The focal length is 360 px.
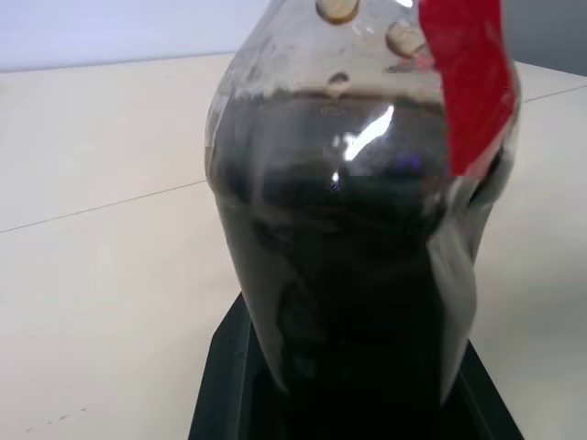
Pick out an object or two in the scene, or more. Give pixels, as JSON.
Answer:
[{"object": "dark drink", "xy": [348, 303]}, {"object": "bottle", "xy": [358, 248]}]

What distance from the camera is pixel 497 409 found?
0.208 feet

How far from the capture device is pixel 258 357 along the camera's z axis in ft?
0.20

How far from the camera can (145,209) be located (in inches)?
9.29

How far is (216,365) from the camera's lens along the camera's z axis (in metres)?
0.06

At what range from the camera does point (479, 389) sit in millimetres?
63

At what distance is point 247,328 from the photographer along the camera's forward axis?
0.07m

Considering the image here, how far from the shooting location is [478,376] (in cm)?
6.7

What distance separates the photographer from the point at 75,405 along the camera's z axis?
132mm
